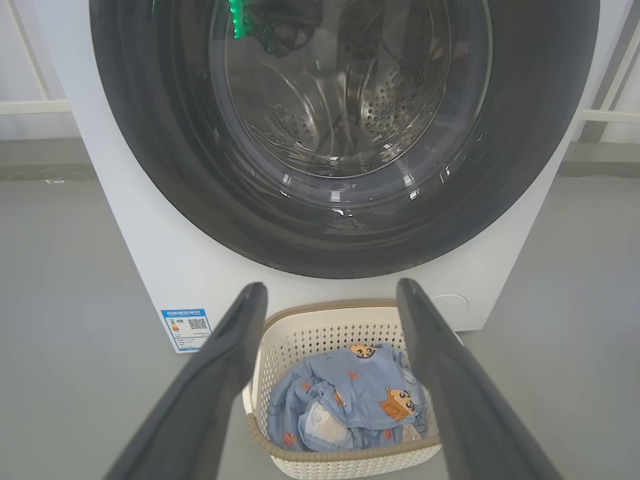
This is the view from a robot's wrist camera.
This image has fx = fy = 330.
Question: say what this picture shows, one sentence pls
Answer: A gripper's view of a white front-loading washing machine with a cream basket of blue printed fabric on the floor in front of it.

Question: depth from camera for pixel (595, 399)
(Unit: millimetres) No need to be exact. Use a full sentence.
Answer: The distance from the camera to pixel (595, 399) is 522 mm.

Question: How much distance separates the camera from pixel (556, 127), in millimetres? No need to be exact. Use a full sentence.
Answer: Pixel (556, 127) is at a depth of 339 mm.

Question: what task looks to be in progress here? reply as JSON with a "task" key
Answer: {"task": "moving laundry between the basket and the washing machine"}

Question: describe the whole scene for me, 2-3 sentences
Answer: A white front-loading machine with a big dark round door rim fills the top of the view, with a metal drum visible inside. Below it, a cream basket holding blue cloth with cartoon animal prints sits on a grey floor. Two dark gripper fingers reach in from the bottom edge.

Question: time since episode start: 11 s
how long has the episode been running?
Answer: 11 s

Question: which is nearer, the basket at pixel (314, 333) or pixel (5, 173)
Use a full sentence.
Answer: Depth-wise, of the basket at pixel (314, 333) and pixel (5, 173), the nearer is the basket at pixel (314, 333).

